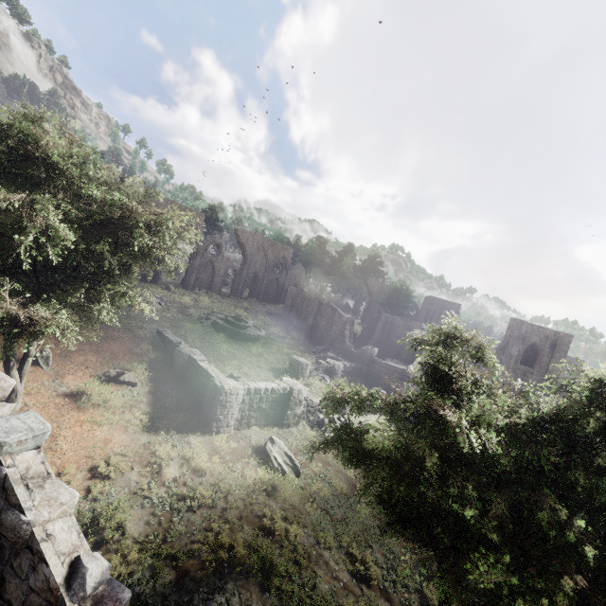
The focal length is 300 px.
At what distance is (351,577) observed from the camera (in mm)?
10648

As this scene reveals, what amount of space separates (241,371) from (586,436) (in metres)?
19.3

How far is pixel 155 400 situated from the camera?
15406 millimetres

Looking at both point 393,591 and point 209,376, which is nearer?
point 393,591

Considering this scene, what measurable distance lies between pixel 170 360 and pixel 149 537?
463 inches

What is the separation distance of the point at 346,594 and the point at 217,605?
434 centimetres

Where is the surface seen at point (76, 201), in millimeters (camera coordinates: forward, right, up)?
(9484, -7098, 3186)

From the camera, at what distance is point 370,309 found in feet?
200

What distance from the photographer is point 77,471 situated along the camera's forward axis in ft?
33.4

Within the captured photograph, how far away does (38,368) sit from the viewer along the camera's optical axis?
13.7 m

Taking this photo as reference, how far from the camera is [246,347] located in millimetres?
27109

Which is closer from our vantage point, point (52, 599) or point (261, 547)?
point (52, 599)

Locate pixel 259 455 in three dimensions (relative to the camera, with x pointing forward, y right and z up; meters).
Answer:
(14.84, -2.11, -7.49)

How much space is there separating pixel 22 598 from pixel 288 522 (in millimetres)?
8785

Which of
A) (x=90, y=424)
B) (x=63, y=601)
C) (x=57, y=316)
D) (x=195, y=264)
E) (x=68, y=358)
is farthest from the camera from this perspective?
(x=195, y=264)

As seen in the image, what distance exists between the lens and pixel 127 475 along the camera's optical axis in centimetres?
1083

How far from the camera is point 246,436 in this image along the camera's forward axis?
1590 cm

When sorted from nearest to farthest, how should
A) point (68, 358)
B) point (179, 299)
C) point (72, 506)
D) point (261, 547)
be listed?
1. point (72, 506)
2. point (261, 547)
3. point (68, 358)
4. point (179, 299)

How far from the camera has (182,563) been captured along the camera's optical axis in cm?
890

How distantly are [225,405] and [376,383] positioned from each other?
2026 centimetres

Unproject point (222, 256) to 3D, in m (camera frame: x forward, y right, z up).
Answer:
(40.75, -10.89, 6.30)

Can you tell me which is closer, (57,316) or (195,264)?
(57,316)

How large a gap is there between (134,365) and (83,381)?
8.76 ft
